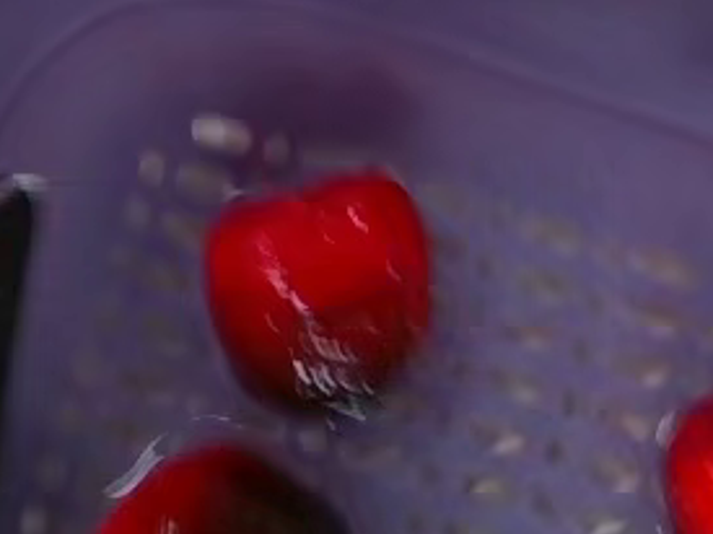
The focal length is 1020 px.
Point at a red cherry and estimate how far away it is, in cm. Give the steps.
Location: (317, 276)
Edge pixels: (211, 316), (430, 272)
Span in pixels = sqrt((430 - 211)^2 + (316 - 272)^2) = 223 px
Real span: about 3.1 cm
Distance = focal length * real span / span in pixels = 1020 * 3.1 / 223 = 14.2 cm
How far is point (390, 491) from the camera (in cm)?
14.9
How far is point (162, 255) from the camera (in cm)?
15.2
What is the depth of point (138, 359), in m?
0.150
